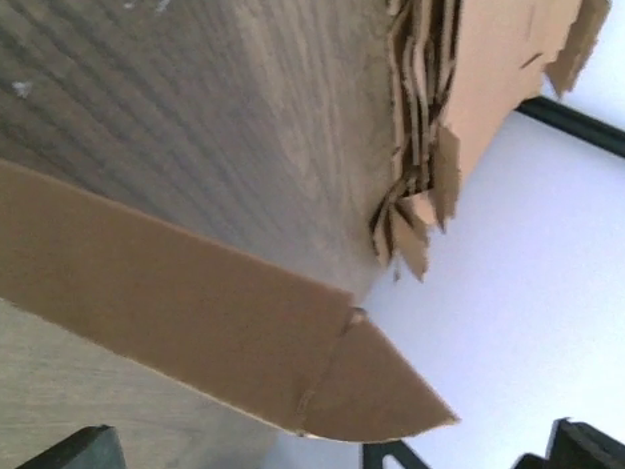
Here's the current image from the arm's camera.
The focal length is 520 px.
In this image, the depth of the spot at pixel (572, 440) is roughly 8.3 cm.
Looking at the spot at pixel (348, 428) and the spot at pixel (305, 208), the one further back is the spot at pixel (305, 208).
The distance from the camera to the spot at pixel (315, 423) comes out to 10.0 cm.
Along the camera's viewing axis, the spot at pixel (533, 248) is 80.3 cm out.
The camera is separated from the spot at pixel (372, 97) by 42.0 cm.
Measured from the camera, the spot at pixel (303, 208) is 40.8 cm away.
